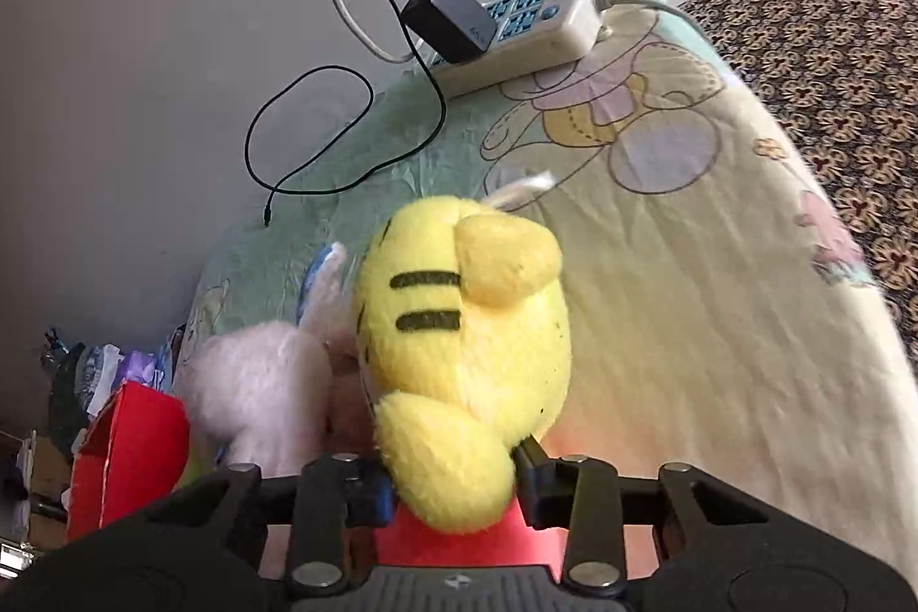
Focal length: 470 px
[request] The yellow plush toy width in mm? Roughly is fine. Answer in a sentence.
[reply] The yellow plush toy is roughly 58mm across.
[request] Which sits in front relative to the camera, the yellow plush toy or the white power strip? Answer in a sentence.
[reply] The nearer to the camera, of the yellow plush toy and the white power strip, is the yellow plush toy.
